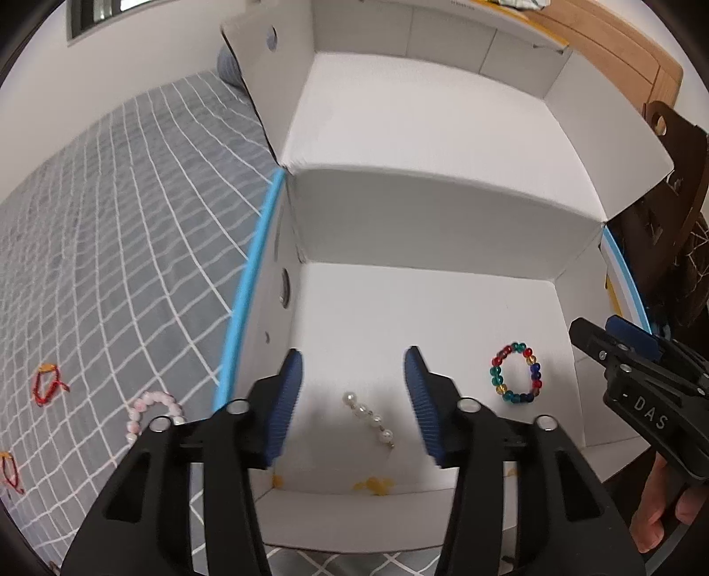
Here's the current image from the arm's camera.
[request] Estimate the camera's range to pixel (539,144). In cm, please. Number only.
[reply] 21
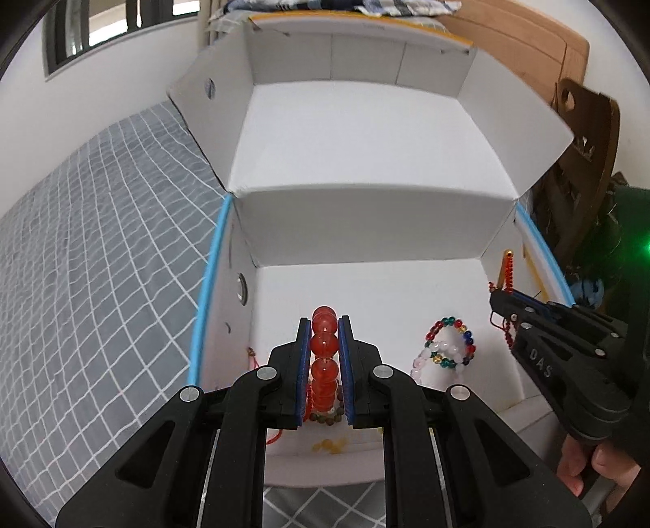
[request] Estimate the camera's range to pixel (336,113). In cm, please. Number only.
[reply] 26
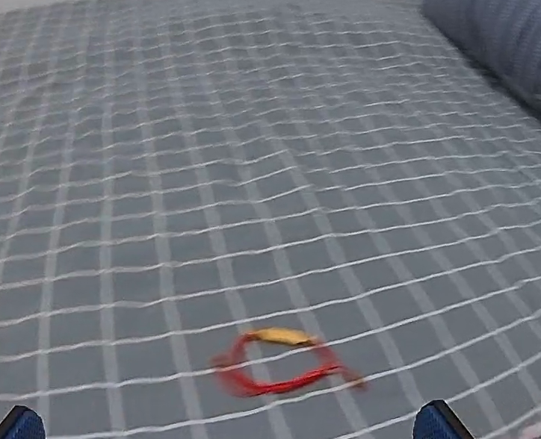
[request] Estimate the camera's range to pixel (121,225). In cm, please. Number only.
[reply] 41
